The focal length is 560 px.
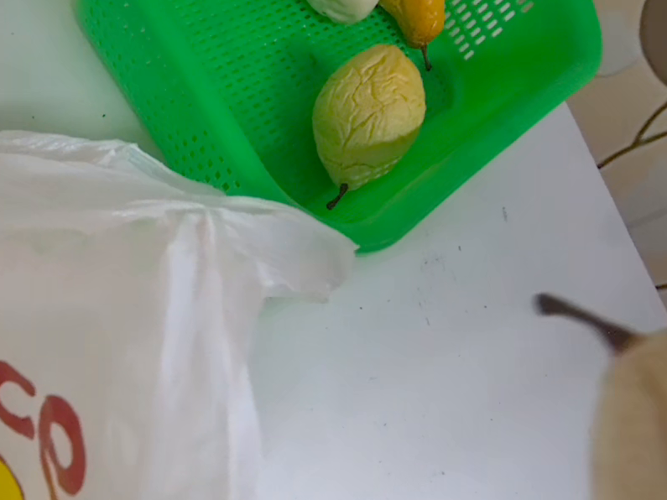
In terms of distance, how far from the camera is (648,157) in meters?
0.71

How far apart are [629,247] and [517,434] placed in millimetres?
260

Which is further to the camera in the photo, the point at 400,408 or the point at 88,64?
the point at 400,408

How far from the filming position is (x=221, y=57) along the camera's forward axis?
0.41 metres

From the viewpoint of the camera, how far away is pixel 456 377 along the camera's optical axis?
0.44 metres

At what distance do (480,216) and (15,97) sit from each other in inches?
14.56

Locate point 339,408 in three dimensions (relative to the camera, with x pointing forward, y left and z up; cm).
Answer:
(36.6, -0.3, -9.6)

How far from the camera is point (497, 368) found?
473mm

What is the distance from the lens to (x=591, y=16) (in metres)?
0.52

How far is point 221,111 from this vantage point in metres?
0.29

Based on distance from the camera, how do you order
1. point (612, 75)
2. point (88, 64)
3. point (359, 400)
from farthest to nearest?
point (612, 75)
point (359, 400)
point (88, 64)

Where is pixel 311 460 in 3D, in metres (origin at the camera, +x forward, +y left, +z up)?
(0.340, 0.013, -0.120)

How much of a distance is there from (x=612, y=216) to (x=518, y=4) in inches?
8.61

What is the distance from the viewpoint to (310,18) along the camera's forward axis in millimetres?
475

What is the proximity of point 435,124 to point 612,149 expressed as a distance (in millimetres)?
286

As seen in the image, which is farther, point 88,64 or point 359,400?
point 359,400

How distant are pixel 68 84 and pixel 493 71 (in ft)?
1.20

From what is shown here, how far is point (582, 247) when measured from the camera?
1.960 ft

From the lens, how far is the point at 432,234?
47.9cm

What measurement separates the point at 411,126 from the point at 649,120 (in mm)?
391

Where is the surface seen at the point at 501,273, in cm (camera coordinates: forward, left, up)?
(51.4, -12.5, -2.2)

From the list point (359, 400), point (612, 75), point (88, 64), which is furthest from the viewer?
point (612, 75)
